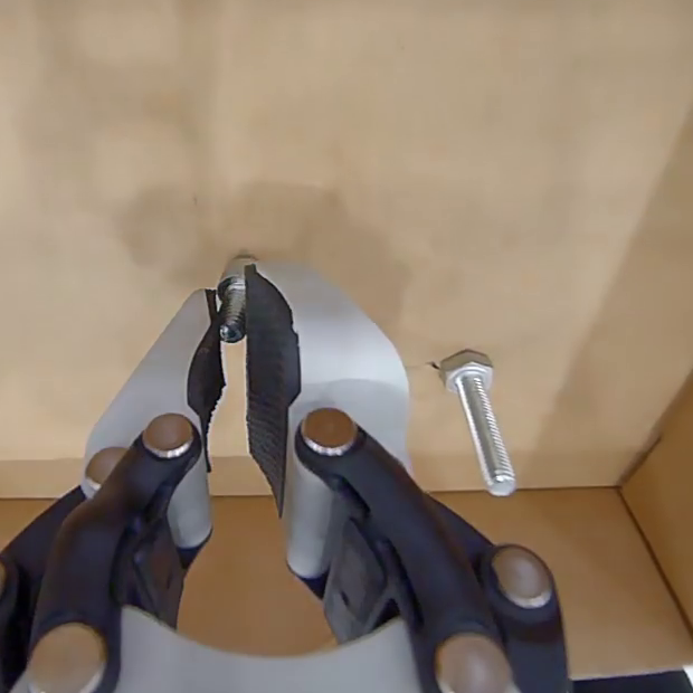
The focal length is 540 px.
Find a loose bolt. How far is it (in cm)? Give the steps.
Location: (478, 420)
Edge pixels: (457, 353), (517, 487)
Size in pixels = √((517 − 457)² + (487 − 353)²) = 147 px
Physical size ≈ 3.9 cm
Depth = focal length × physical size ÷ size in pixels = 540 × 3.9 ÷ 147 = 14.3 cm
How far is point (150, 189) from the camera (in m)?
0.120
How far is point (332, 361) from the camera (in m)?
0.098
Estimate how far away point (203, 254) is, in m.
0.130
